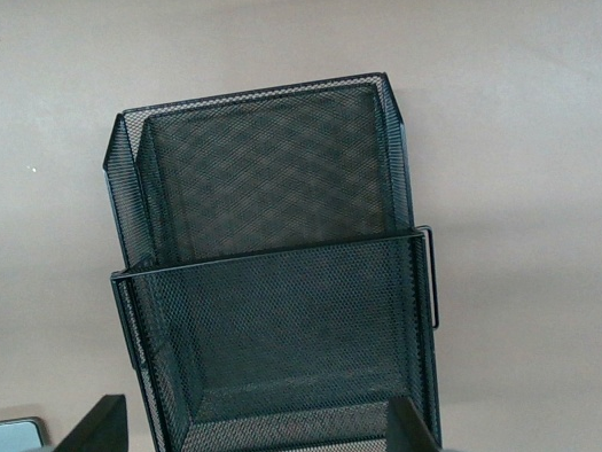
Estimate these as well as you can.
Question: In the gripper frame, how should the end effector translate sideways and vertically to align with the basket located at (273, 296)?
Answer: left: 5 millimeters; down: 35 millimeters

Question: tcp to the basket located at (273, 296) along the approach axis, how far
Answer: 338 millimeters

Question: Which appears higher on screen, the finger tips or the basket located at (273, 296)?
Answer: the basket located at (273, 296)

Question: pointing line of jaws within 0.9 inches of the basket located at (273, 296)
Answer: no

